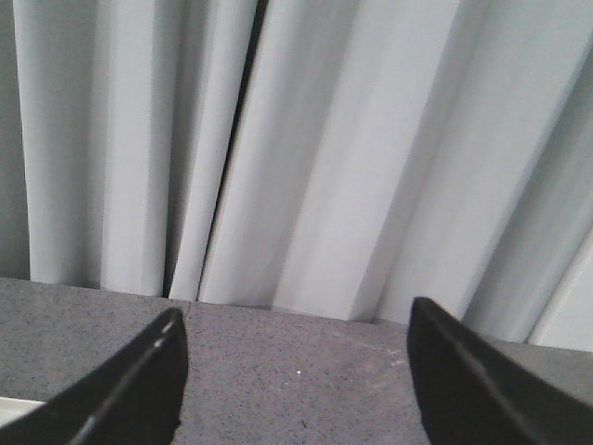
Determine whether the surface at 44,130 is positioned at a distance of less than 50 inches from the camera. yes
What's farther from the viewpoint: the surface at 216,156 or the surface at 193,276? the surface at 193,276
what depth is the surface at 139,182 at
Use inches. 23.1 inches
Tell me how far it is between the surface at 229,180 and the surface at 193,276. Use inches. 6.5 inches
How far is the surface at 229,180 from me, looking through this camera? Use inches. 23.5 inches
